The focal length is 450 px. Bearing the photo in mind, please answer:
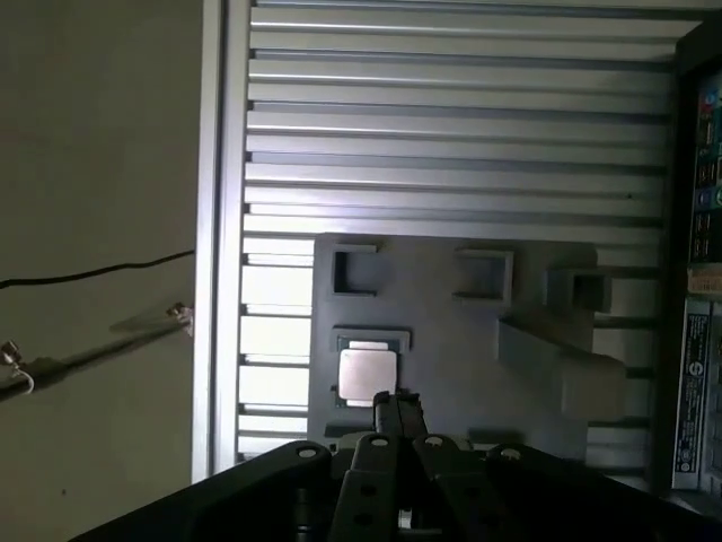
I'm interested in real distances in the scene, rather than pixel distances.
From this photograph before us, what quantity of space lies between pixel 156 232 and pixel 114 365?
37.9 centimetres

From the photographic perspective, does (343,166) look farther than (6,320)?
No

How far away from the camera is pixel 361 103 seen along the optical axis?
1.130 feet

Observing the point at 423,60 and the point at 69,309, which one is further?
the point at 69,309

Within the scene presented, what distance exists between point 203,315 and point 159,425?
1.027 meters

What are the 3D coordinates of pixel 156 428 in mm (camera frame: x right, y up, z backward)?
(-561, -414, -1207)

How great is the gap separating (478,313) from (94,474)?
4.321 feet

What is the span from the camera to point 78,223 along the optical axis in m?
1.173

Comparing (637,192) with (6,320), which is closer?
(637,192)

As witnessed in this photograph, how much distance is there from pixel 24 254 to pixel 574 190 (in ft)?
4.431

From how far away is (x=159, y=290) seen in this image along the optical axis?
118.3cm

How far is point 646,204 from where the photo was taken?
34.3 centimetres

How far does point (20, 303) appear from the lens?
1.186 meters

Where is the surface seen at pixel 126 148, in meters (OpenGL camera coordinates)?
(-0.621, 0.338, -1.169)

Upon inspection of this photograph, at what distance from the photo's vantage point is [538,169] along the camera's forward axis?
0.344 meters

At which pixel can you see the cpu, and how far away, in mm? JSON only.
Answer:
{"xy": [369, 376], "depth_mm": 329}

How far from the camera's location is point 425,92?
0.344m

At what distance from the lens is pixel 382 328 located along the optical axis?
1.123 ft
